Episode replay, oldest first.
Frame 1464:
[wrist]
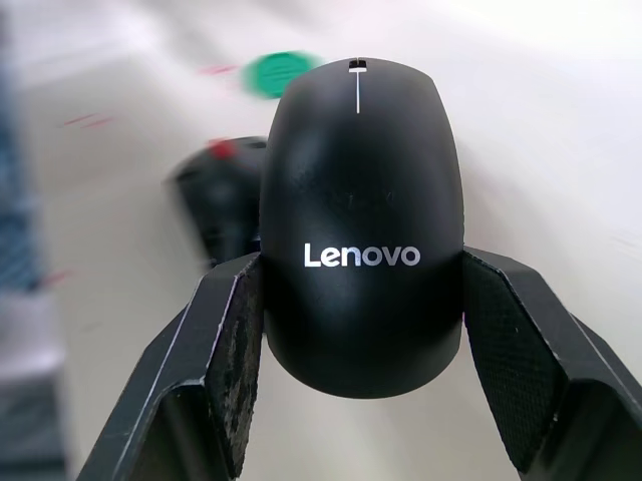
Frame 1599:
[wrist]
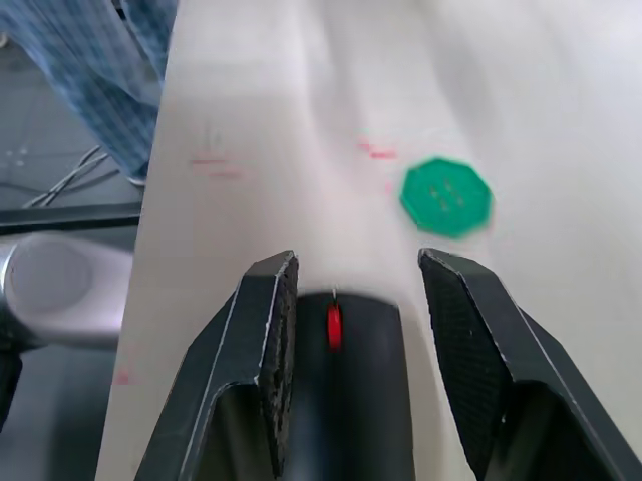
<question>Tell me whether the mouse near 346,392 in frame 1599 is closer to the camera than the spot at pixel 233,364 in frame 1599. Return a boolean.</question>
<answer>false</answer>
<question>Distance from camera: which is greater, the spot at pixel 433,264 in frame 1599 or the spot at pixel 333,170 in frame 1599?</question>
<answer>The more distant is the spot at pixel 333,170 in frame 1599.</answer>
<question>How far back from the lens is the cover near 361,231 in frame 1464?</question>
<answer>Estimated at 9 cm.</answer>
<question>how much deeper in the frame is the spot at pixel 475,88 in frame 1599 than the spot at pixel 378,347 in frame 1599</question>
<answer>Around 10 cm, I think.</answer>
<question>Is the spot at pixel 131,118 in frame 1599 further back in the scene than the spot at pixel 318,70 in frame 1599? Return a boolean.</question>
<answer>true</answer>
